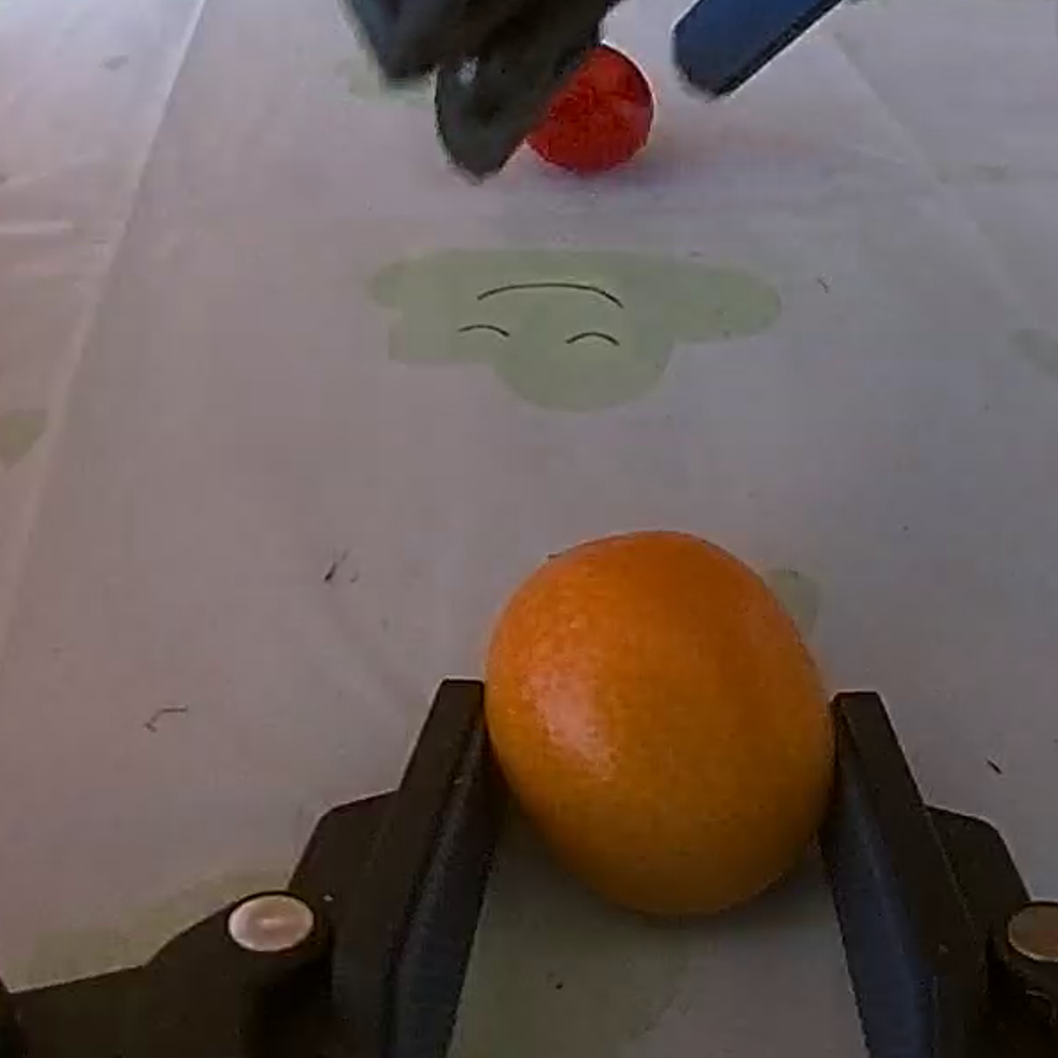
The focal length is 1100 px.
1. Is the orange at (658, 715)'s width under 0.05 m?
yes
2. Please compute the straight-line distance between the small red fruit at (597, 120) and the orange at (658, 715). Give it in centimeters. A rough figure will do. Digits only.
14
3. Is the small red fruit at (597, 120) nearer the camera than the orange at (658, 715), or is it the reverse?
orange
